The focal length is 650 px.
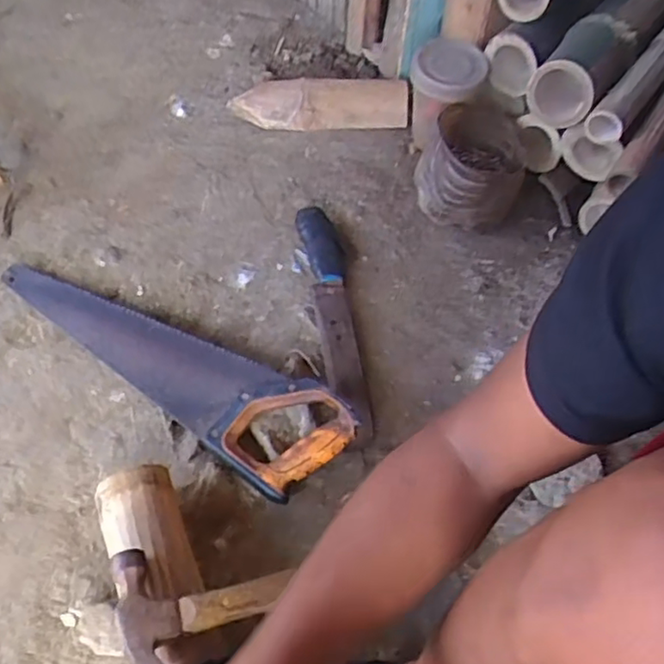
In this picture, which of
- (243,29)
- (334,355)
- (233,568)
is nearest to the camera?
(233,568)

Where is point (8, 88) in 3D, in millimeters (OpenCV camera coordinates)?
(-561, -423, 1133)

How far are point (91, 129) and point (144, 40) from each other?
235 millimetres

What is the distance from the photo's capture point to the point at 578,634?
0.779 ft

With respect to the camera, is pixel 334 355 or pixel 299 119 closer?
pixel 334 355

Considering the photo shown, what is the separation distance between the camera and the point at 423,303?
90.2 centimetres

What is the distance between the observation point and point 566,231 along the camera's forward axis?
98.1 centimetres

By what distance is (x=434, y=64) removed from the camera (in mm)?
916

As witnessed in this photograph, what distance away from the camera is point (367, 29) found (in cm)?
119.4

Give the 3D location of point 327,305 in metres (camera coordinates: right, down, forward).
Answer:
(-0.006, -0.034, 0.857)

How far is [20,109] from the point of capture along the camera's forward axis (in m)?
1.104

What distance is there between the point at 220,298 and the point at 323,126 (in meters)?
0.363

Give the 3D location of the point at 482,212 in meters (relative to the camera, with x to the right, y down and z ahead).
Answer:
(0.213, -0.169, 0.921)

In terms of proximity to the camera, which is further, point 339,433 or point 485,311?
point 485,311

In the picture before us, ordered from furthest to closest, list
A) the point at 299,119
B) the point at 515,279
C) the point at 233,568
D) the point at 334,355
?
the point at 299,119 > the point at 515,279 > the point at 334,355 > the point at 233,568

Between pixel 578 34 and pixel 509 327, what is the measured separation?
1.318 ft

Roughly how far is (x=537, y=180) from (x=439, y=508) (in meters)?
0.719

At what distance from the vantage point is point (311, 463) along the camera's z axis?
71.3cm

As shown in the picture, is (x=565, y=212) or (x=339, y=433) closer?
(x=339, y=433)

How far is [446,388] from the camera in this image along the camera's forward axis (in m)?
0.827

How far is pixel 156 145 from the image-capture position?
41.51 inches

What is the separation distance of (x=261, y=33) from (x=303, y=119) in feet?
1.027

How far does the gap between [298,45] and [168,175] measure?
16.40 inches
